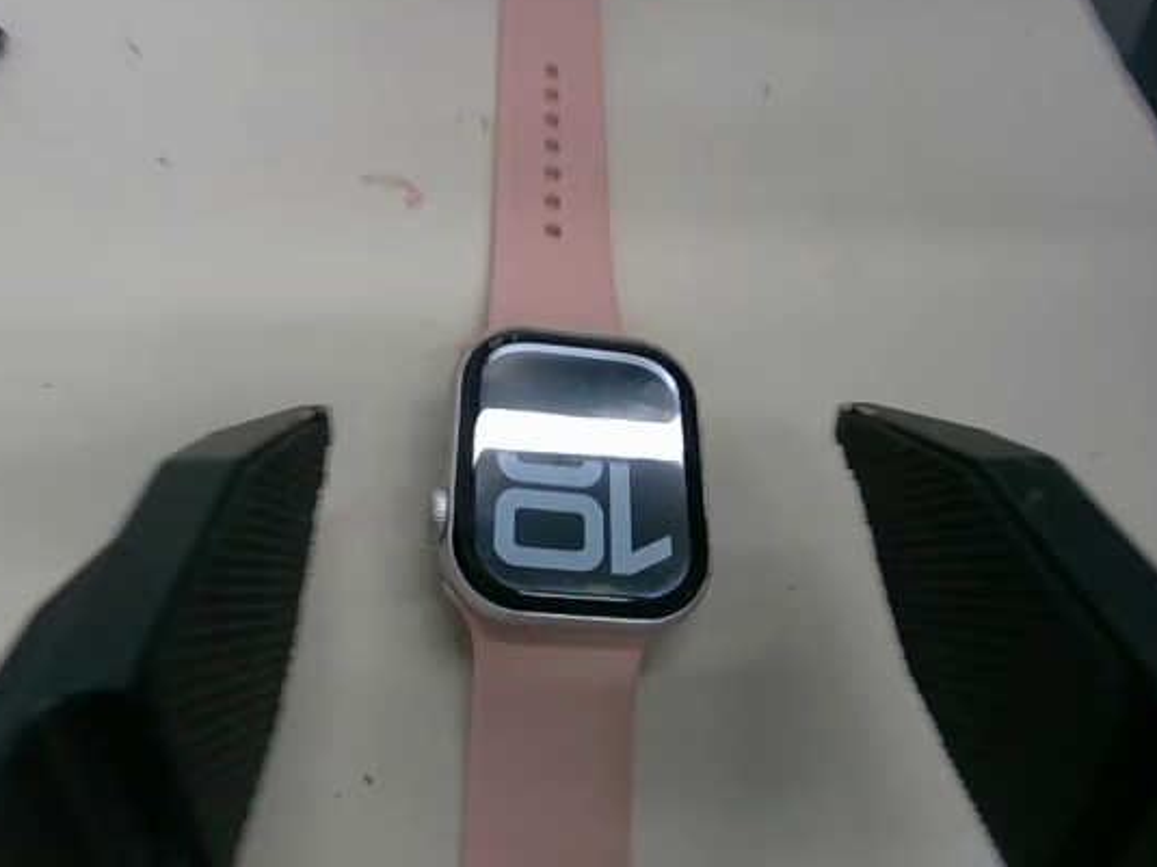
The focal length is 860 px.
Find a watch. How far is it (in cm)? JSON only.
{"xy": [569, 511], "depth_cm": 10.7}
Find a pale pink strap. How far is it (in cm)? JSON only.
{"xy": [550, 267], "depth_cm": 14.1}
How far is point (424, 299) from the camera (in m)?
0.137
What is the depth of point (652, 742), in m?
0.106
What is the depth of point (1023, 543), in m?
0.066
